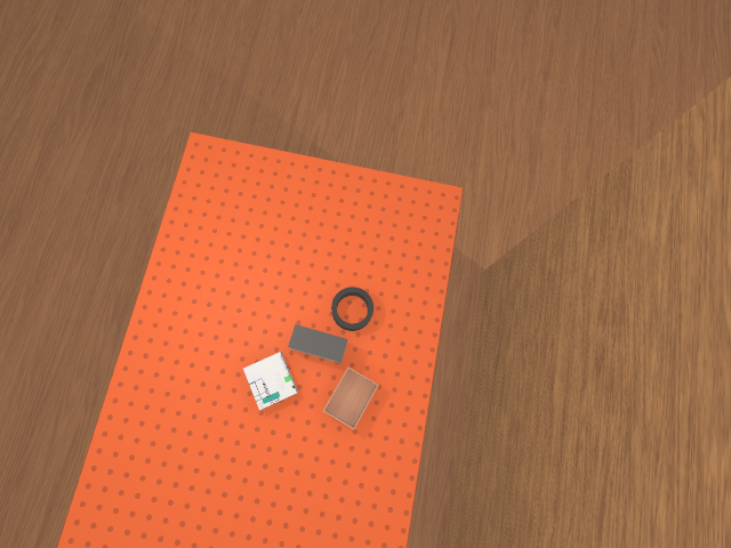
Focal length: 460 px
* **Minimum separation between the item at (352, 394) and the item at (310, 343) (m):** 0.02
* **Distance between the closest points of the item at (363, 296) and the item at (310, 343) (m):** 0.03
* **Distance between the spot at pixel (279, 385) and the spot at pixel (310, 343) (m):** 0.13
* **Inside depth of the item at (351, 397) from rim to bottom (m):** 0.04
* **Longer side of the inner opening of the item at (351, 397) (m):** 0.11
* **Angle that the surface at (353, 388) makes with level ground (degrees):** 0
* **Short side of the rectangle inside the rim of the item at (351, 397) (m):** 0.08
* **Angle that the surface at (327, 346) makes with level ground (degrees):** 0
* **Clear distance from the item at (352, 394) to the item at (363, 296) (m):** 0.09
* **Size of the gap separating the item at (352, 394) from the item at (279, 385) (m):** 0.07
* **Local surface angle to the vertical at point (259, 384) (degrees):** 90
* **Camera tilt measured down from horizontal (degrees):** 76
